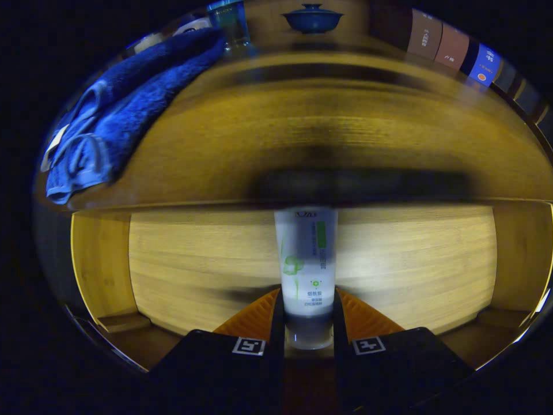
Estimate depth: the open drawer seen at (426, 265). 12.7cm
Straight-line distance, the open drawer seen at (426, 265) to the spot at (404, 133)? 15.5cm
what is distance of the spot at (317, 304) to the camera 10.5cm
Pick the farther one: the spot at (317, 344) or the spot at (446, 154). the spot at (446, 154)
